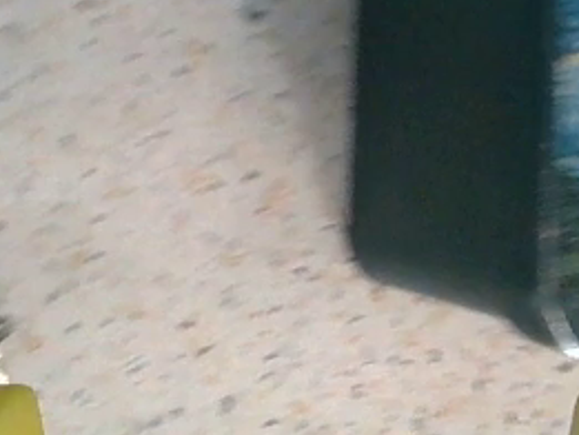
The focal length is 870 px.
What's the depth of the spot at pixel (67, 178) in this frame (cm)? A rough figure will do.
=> ~19 cm
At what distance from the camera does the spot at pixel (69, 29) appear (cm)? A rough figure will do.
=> ~19 cm
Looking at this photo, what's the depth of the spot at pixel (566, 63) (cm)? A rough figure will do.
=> ~15 cm
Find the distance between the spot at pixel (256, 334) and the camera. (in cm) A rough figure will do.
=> ~21 cm
